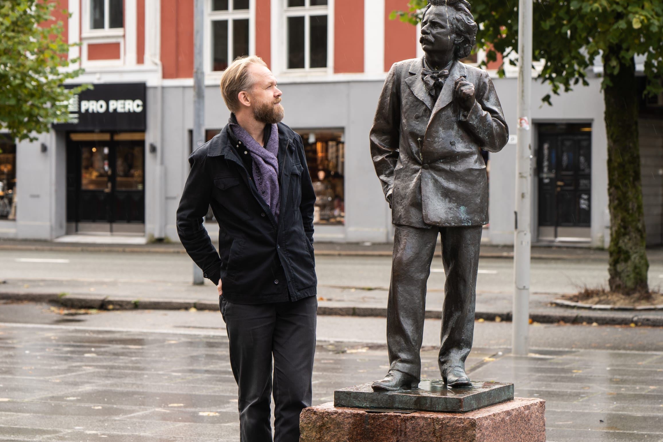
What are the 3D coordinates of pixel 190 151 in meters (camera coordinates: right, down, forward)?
(-3.71, -1.84, 29.88)

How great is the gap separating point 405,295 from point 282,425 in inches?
31.5

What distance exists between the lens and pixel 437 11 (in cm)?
475

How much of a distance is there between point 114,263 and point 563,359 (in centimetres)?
1400

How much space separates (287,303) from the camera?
4964 mm

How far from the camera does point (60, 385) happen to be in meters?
8.78

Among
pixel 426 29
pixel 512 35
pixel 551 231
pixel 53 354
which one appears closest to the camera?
pixel 426 29

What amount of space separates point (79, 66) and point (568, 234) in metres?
13.3

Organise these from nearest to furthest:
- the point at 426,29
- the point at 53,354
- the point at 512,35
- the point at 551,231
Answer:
the point at 426,29 → the point at 53,354 → the point at 512,35 → the point at 551,231

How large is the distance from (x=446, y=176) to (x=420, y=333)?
2.18 ft

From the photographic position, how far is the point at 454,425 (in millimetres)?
4330

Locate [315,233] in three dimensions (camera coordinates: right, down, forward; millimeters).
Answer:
(-399, 318, 29044)

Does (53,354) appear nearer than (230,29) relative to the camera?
Yes

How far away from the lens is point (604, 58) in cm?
1412

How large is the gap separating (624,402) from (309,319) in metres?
3.85

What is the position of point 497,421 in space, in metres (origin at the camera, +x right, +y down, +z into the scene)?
(0.65, 0.79, 4.48)

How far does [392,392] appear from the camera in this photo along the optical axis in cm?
455

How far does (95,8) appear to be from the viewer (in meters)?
30.2

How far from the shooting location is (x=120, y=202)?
30.1 m

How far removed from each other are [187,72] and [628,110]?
1673 centimetres

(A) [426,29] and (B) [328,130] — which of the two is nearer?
(A) [426,29]

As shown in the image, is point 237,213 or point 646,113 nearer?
point 237,213

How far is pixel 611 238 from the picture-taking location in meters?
15.0
